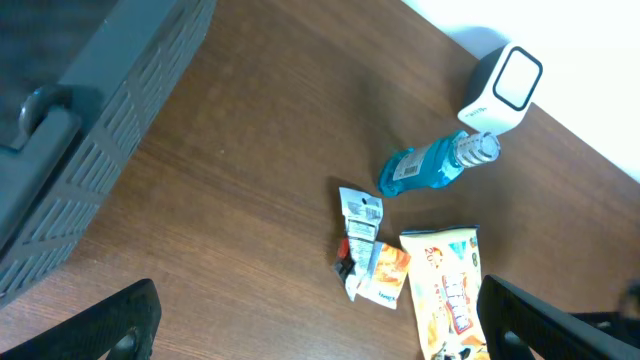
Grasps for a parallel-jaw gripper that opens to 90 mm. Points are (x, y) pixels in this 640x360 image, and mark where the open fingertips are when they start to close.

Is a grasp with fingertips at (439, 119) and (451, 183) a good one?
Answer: No

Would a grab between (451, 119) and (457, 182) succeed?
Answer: No

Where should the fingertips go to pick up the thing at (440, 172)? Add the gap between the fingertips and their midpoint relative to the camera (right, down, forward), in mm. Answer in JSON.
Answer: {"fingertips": [[441, 134], [484, 177]], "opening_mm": 71, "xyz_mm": [152, -25, 345]}

